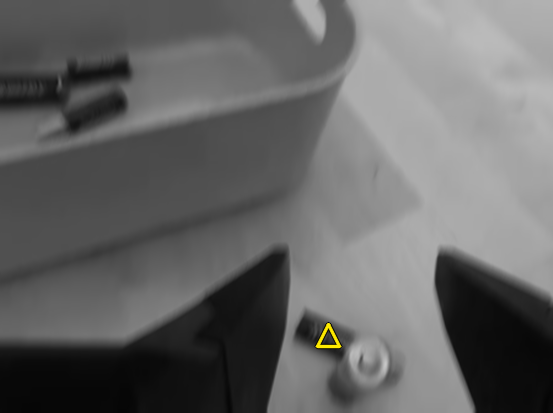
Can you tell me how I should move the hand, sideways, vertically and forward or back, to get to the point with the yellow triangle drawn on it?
Left 1.0 cm, down 5.1 cm and forward 3.1 cm
